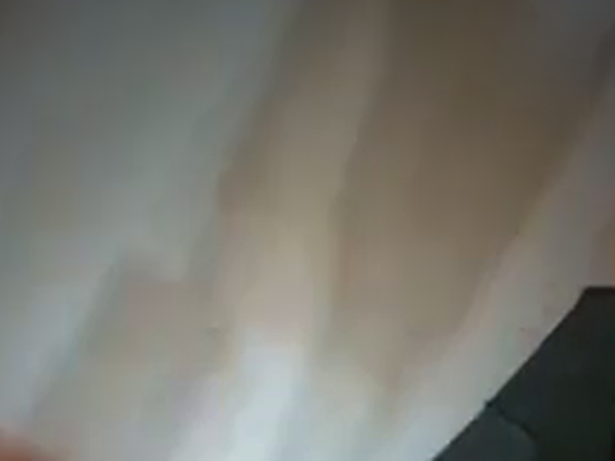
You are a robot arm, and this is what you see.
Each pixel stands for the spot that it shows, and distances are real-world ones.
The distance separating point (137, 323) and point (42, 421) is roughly 1.9 cm.
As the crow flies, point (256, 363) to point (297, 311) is 0.9 cm.
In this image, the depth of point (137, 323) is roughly 13.4 cm.
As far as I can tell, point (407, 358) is 13.1 cm from the camera.
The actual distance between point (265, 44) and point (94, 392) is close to 5.2 cm.
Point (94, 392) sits 13.7 cm from the camera.
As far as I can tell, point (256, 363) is 13.4 cm from the camera.
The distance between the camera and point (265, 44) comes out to 12.2 cm.
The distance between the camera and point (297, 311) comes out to 13.1 cm.
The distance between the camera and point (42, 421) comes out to 13.9 cm.
